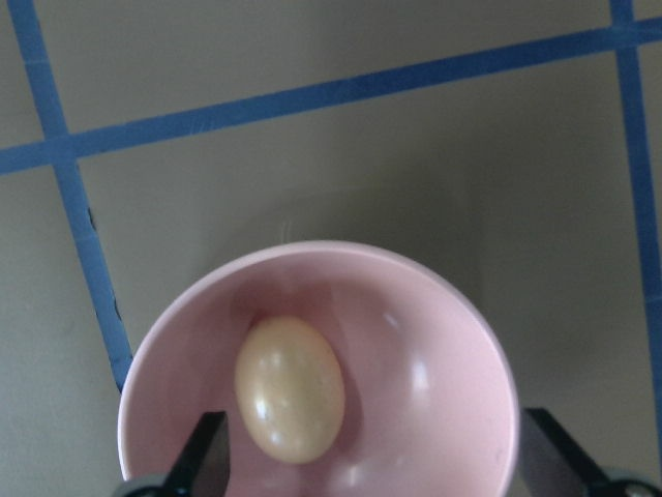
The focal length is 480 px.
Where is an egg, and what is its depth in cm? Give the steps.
Pixel: (288, 377)
Edge pixels: (276, 317), (303, 462)
Size in the image = sqrt((303 - 276)**2 + (462 - 317)**2) = 147 px
Actual size ~ 6.0 cm
Distance = focal length * actual size / size in the image = 480 * 6.0 / 147 = 19.6 cm
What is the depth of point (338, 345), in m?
0.210
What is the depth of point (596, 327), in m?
0.224
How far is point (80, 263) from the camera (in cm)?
20.4
